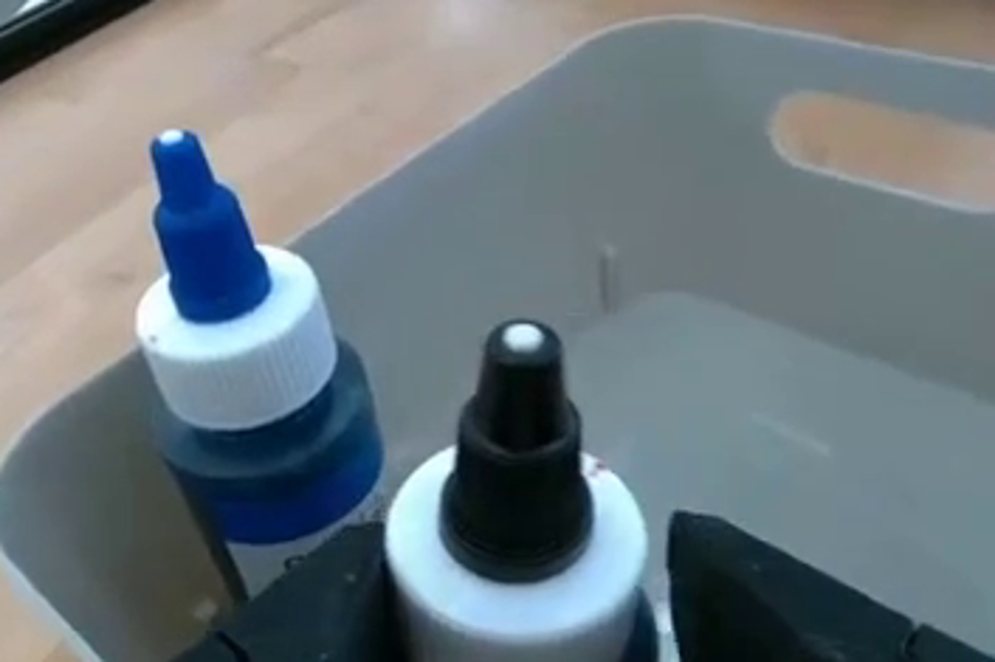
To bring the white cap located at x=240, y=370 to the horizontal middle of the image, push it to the right.
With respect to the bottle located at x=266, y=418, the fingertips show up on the right side of the frame.
